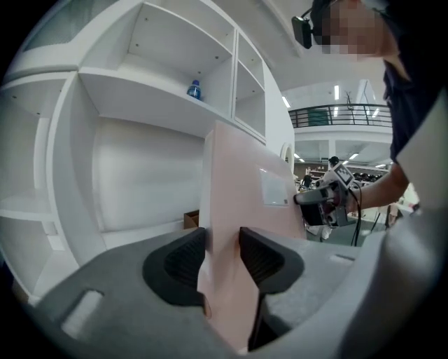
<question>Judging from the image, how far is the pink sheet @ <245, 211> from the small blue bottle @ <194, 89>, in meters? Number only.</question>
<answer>0.510</answer>
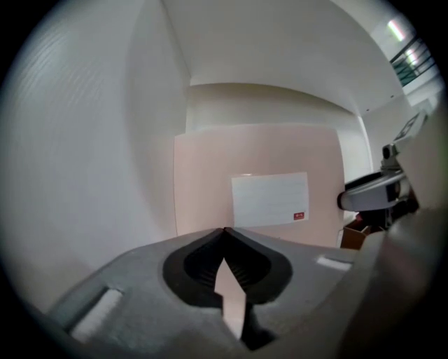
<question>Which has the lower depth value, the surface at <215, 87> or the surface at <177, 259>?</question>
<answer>surface at <177, 259></answer>
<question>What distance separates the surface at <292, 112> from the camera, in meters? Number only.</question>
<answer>0.246</answer>
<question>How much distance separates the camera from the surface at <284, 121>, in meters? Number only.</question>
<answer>0.246</answer>
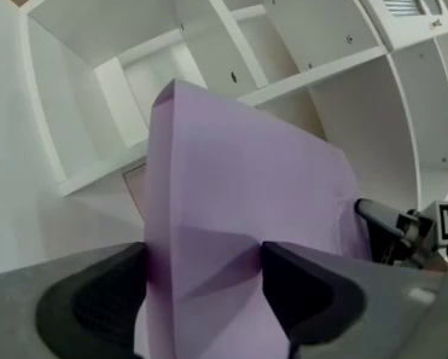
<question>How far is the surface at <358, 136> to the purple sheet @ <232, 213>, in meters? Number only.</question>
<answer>0.419</answer>
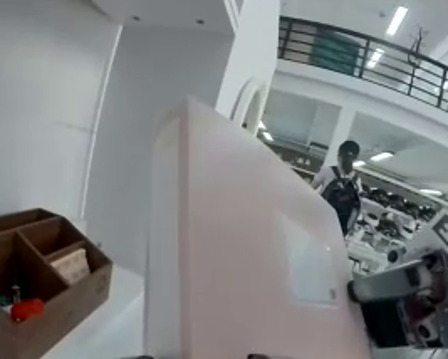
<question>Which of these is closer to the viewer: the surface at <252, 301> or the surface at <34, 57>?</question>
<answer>surface at <252, 301></answer>
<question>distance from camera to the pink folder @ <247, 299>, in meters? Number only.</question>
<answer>0.119</answer>
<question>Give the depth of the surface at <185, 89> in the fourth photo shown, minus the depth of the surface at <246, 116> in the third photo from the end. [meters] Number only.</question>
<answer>0.209</answer>
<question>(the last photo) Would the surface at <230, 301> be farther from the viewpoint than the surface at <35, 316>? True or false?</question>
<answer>False</answer>
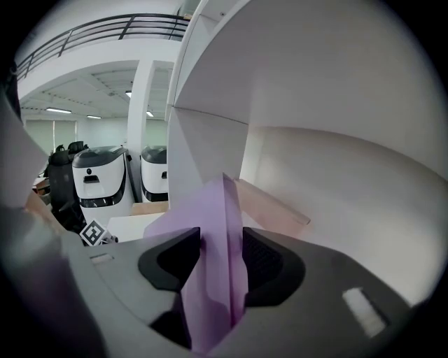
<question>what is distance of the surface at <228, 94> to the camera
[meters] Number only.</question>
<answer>0.121</answer>
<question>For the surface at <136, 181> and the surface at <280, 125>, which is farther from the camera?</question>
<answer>surface at <136, 181></answer>
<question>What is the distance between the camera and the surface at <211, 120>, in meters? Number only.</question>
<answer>0.244</answer>
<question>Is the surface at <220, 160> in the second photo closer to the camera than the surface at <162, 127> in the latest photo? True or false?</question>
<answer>True</answer>
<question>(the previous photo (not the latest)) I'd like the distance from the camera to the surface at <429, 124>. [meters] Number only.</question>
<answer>3.558</answer>
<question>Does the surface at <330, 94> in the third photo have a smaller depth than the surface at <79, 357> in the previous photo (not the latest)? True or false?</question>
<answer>False</answer>
